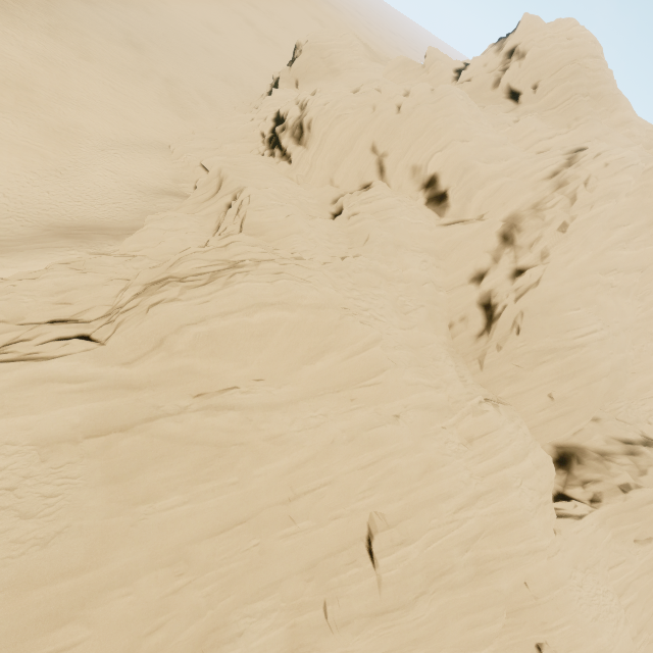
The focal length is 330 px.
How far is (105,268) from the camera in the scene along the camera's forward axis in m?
16.9

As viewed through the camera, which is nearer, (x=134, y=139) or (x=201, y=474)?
(x=201, y=474)

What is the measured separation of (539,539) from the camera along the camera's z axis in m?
15.4

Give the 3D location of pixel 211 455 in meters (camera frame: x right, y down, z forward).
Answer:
(-4.36, 4.90, 12.39)

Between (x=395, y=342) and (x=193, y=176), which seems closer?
(x=395, y=342)

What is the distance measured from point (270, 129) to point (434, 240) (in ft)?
76.4

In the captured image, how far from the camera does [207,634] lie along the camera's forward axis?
43.9 ft

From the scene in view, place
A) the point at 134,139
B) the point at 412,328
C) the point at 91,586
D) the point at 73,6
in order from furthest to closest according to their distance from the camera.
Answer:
the point at 73,6 > the point at 134,139 > the point at 412,328 > the point at 91,586

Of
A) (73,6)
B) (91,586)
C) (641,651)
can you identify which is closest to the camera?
(91,586)

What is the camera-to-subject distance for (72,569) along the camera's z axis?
378 inches

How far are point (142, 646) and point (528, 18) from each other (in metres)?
47.1

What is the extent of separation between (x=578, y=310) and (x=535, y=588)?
16.0 metres

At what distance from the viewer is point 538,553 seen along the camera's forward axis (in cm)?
1573

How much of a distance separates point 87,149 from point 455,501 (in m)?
39.8

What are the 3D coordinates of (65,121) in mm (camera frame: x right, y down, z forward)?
(-23766, -18650, 29766)

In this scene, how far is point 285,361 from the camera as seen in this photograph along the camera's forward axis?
547 inches

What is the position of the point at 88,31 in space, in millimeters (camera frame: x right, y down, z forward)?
(-28686, -35566, 39312)

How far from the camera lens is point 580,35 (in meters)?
27.9

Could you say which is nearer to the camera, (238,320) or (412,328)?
(238,320)

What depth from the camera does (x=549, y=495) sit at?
58.5 ft

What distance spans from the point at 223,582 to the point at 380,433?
871 cm

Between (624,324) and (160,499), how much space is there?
2927cm

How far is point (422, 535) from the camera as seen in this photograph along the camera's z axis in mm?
15000
